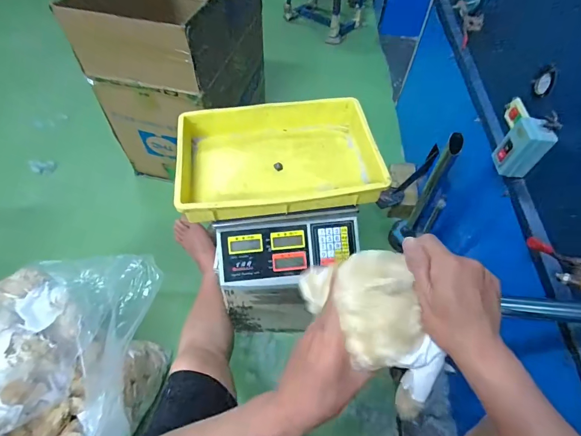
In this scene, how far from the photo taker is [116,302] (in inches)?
28.11

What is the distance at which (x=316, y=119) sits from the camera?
28.29 inches

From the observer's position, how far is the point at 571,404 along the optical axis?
49.2cm

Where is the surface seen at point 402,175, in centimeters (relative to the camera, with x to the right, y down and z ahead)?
(40.6, -15.4, 123.8)

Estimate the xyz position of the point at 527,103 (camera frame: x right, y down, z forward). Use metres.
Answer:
(0.476, -0.231, 0.686)

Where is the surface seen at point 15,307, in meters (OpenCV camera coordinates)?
(-0.580, 0.188, 0.718)

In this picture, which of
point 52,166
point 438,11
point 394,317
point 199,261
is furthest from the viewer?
point 52,166

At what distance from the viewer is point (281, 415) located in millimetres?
333

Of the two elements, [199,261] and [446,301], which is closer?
[446,301]

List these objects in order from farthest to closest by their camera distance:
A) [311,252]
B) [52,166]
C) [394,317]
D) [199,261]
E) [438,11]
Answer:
[52,166], [438,11], [199,261], [311,252], [394,317]

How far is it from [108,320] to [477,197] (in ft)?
3.193

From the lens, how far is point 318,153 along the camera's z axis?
672 millimetres

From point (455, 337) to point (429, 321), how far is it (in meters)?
0.026

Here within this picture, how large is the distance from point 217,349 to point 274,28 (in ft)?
6.274

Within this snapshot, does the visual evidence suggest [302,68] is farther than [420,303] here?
Yes

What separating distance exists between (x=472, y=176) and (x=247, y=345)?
31.73 inches

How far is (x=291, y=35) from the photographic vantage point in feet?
6.837

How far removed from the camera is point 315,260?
0.627 meters

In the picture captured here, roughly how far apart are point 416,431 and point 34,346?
2.884ft

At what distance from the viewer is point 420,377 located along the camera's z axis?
36.0 cm

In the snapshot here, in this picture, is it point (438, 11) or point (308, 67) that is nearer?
point (438, 11)

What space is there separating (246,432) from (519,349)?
49.7 cm

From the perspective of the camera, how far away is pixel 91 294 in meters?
0.685
